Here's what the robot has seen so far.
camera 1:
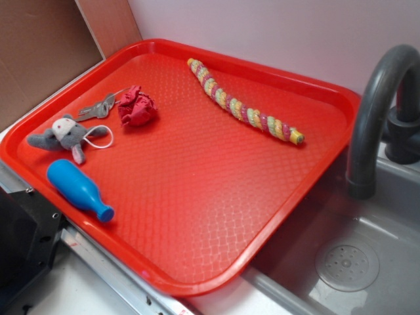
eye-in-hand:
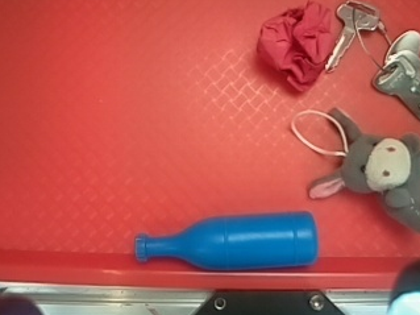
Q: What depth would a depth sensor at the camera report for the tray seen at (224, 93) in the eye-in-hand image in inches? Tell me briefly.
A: 11.6 inches.
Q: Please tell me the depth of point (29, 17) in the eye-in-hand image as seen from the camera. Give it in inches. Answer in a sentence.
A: The depth is 11.9 inches.
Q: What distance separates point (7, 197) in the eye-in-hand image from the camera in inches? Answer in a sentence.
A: That's 11.5 inches.
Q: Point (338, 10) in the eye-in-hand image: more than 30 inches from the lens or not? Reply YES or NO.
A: NO
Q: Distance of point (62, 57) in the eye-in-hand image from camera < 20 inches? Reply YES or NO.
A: YES
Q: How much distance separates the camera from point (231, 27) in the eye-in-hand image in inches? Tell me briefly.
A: Close to 11.7 inches.
